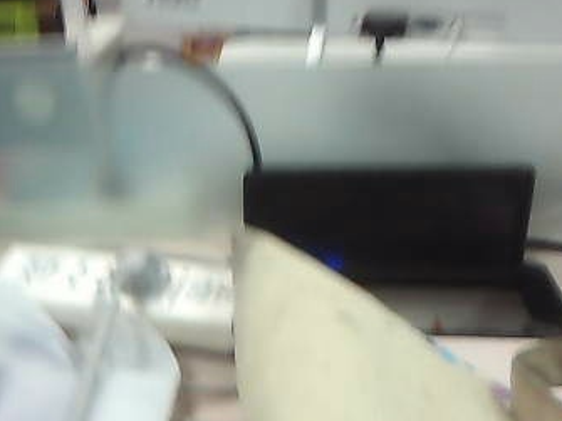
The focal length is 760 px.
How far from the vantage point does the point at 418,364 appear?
38.2 centimetres

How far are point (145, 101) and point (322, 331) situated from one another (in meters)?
0.33

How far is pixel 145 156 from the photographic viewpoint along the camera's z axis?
661 mm

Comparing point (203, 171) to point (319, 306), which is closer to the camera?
point (319, 306)

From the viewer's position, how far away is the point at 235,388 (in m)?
0.49

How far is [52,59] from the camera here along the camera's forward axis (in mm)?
627

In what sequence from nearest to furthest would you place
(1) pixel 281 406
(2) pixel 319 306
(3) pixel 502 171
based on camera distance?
(1) pixel 281 406 < (2) pixel 319 306 < (3) pixel 502 171

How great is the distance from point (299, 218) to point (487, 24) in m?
0.28

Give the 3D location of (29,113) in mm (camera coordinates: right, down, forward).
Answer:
(-215, -83, 647)

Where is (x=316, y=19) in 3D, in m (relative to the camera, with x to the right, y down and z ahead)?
(0.035, -0.194, 0.802)

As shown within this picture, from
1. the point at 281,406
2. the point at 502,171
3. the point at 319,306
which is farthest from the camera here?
the point at 502,171

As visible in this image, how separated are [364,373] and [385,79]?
0.32m

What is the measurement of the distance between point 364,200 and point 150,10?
37.8 cm

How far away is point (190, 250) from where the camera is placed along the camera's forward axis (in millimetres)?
670

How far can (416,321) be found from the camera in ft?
1.88

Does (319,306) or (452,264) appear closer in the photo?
(319,306)

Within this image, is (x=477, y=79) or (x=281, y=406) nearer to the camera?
(x=281, y=406)

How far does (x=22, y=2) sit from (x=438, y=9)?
44.5 cm

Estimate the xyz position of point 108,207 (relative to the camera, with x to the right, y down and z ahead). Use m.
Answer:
(-0.156, -0.003, 0.682)

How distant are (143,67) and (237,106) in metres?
0.08

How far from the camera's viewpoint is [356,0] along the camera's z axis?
0.78m

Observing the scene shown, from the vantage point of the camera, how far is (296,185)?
0.62 m

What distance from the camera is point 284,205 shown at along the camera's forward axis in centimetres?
62.6
